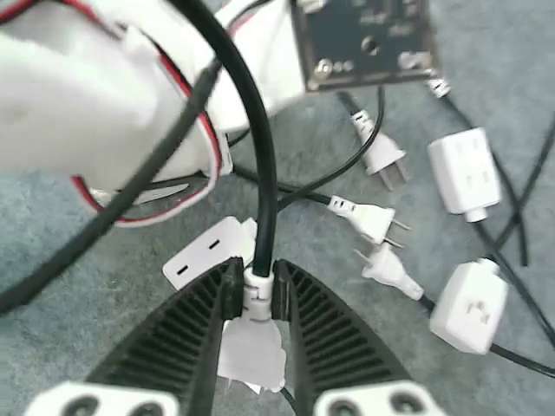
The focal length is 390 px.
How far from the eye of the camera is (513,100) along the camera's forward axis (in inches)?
10.84

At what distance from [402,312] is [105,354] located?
0.582ft

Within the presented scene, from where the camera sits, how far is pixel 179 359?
8.6 cm

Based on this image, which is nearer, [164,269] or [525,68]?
[164,269]

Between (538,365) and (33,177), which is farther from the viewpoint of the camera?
(538,365)

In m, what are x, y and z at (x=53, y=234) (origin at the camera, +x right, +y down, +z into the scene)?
(-0.132, 0.015, 0.221)

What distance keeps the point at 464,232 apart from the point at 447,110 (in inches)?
3.29

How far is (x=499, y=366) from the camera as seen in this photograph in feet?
0.828

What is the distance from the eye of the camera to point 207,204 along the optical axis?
0.776 feet

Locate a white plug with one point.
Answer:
[251,351]

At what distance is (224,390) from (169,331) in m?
0.153

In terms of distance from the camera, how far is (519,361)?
253 millimetres

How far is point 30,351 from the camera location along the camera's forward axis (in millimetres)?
214

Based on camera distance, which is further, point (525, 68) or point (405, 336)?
point (525, 68)

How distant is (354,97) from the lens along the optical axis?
0.846ft

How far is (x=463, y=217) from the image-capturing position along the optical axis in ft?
0.854

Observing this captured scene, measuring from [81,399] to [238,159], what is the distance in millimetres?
184

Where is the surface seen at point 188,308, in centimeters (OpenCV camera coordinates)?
(-2.5, 2.6, 10.1)
